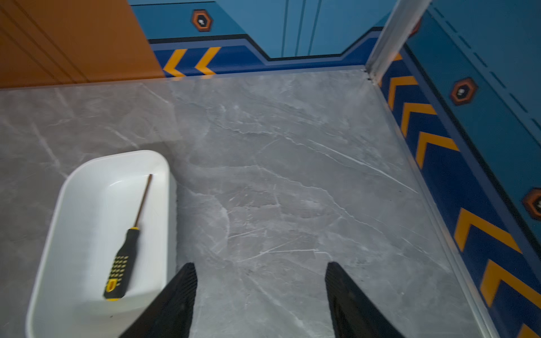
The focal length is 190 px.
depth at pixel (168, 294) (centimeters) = 7
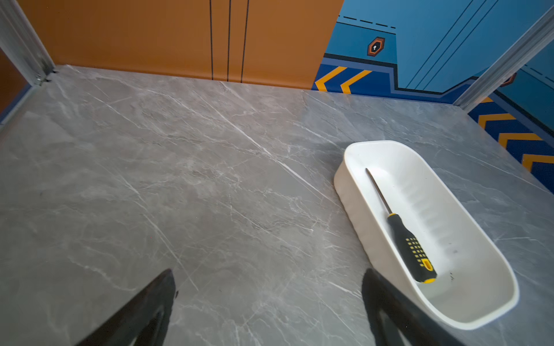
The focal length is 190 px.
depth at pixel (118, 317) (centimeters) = 6
